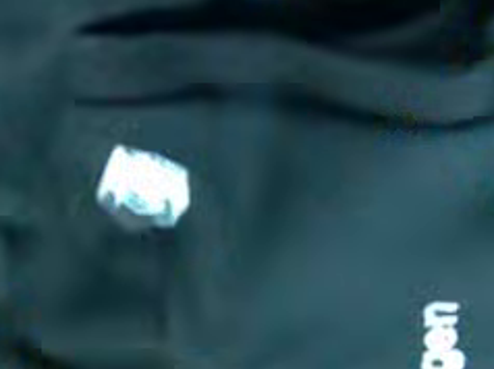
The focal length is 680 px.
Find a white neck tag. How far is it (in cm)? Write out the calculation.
Position in the image: (142, 189)
Edge pixels: (99, 177), (188, 207)
Apparent span = √((188 − 99)² + (207 − 177)²) = 94 px
Real span ≈ 2.6 cm
Depth = focal length × real span ÷ apparent span = 680 × 2.6 ÷ 94 = 18.8 cm
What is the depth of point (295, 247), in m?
0.194
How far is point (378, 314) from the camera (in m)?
0.201
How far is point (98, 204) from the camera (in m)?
0.195
